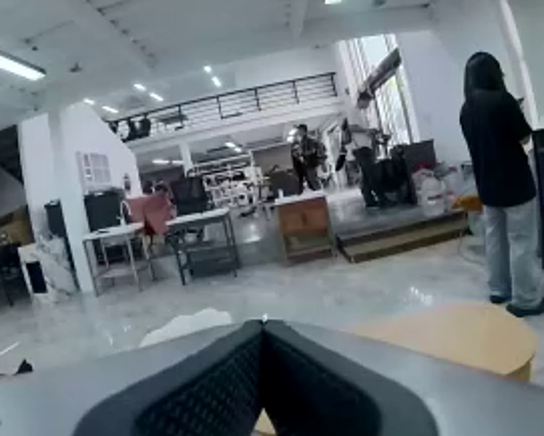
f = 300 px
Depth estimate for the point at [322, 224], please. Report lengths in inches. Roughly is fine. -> 143
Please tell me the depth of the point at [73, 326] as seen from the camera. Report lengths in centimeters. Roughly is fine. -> 283
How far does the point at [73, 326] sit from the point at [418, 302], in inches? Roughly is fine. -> 130
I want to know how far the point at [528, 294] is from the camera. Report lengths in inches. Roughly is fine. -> 63
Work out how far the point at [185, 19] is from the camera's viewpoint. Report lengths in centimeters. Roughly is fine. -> 289
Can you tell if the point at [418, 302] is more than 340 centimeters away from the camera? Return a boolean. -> False
